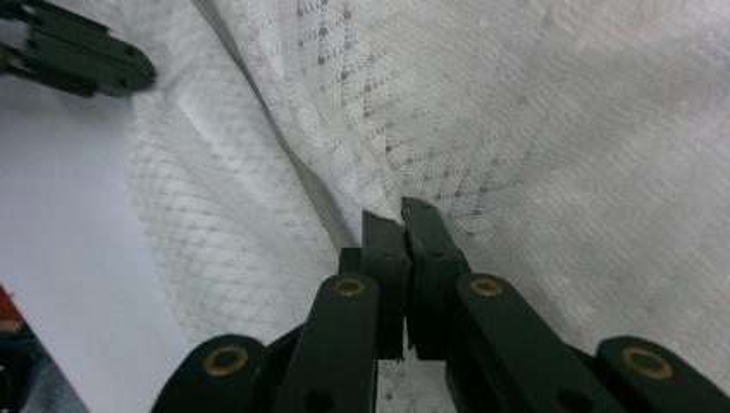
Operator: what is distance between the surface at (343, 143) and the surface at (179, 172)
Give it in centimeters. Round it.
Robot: Approx. 7 cm
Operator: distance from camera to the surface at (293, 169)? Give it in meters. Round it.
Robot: Approx. 0.14 m
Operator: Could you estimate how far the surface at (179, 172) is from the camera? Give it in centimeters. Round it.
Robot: Approx. 15 cm
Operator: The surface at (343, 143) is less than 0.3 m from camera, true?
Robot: Yes
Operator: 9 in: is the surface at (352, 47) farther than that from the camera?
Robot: No
